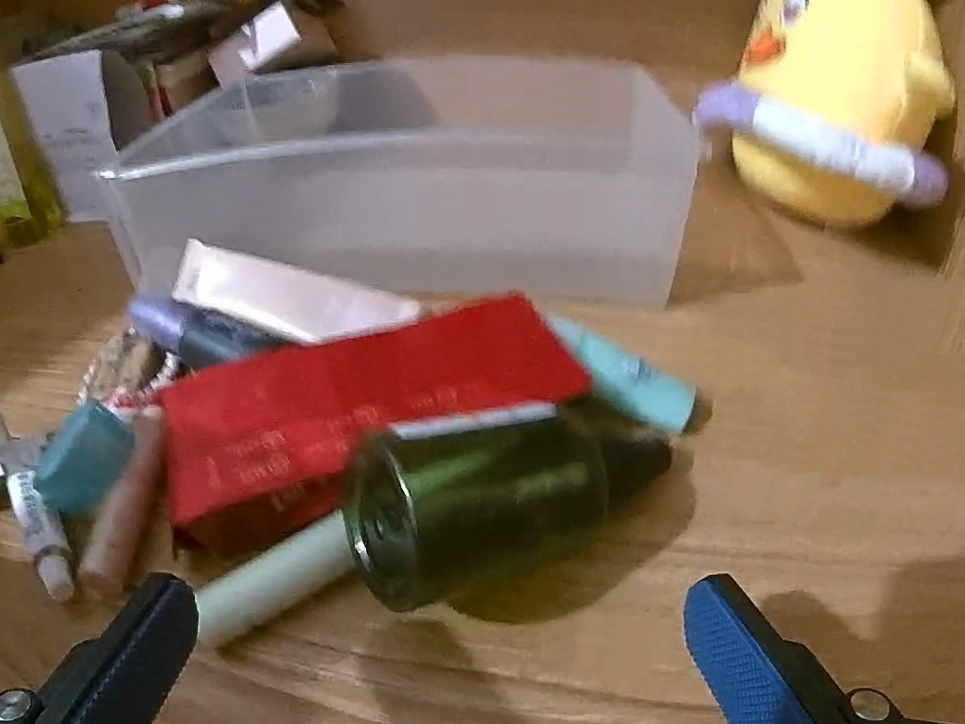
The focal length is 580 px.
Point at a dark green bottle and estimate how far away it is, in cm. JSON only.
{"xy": [457, 501], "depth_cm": 11.7}
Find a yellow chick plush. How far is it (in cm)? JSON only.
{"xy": [833, 102], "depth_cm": 20.9}
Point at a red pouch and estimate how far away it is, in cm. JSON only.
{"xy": [263, 425], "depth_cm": 15.8}
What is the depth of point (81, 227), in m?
0.365
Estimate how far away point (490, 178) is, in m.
0.202
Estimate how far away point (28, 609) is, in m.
0.147
